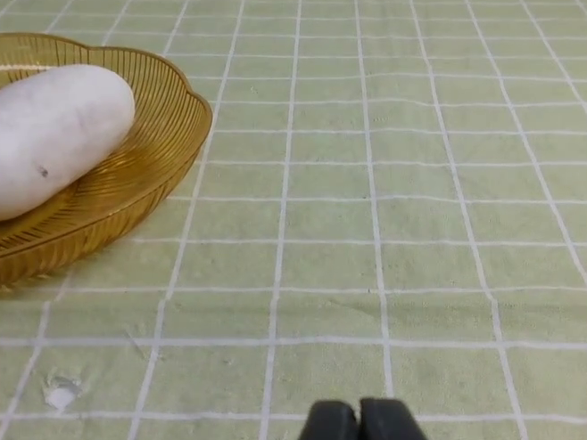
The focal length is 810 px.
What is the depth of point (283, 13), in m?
0.690
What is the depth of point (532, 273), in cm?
39.3
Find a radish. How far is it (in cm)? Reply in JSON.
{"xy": [27, 141], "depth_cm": 38.9}
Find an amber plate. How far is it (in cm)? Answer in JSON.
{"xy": [7, 54], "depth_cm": 49.7}
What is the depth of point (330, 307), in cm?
36.9
